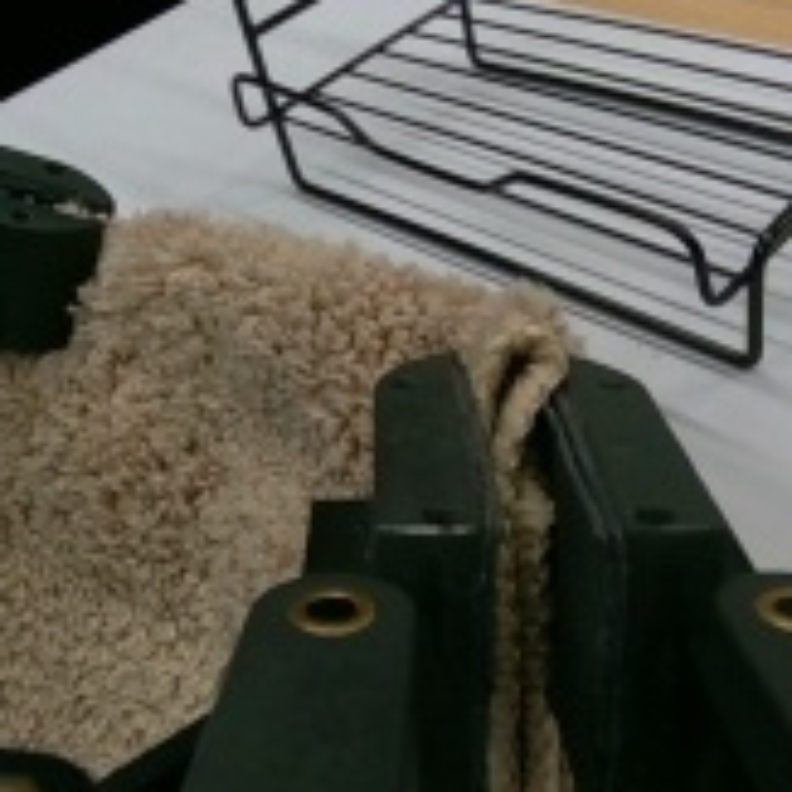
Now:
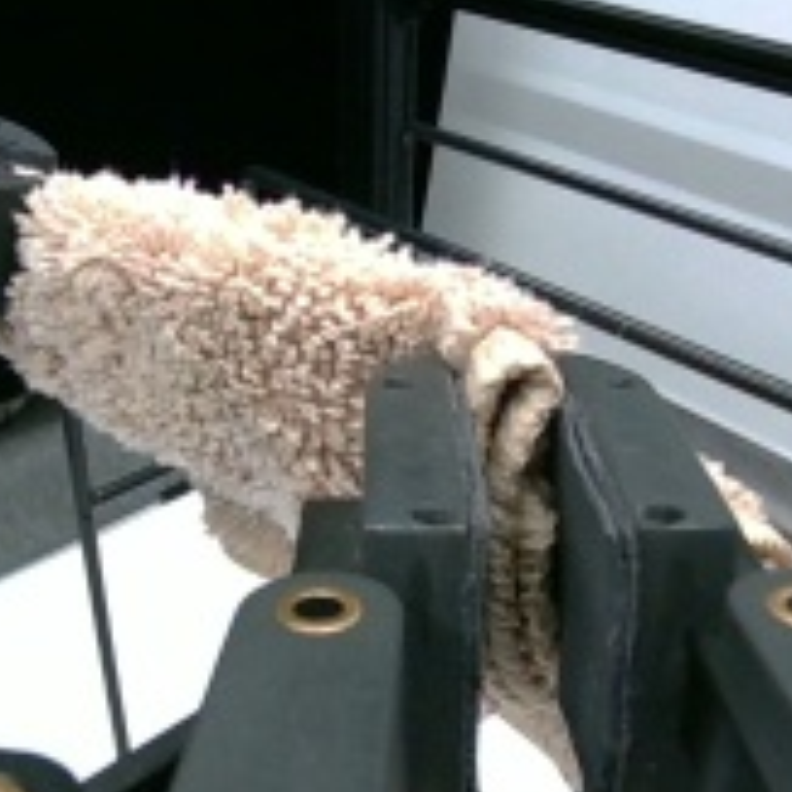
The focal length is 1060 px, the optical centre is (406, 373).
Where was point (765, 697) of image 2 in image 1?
on the gripper
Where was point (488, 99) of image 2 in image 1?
out of view
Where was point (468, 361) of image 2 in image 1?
moved
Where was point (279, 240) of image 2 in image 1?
moved
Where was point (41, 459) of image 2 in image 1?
hidden
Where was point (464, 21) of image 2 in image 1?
out of view
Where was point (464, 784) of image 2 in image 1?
on the gripper
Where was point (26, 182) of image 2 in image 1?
moved
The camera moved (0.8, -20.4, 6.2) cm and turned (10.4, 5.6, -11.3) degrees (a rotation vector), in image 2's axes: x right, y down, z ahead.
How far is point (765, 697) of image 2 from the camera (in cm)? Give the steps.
Same point in image 1: it moves with the camera, so can't triangulate
Depth ~ 6.2 cm
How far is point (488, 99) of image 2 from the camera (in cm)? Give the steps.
Same point in image 1: out of view, so can't triangulate
Depth ~ 169.8 cm
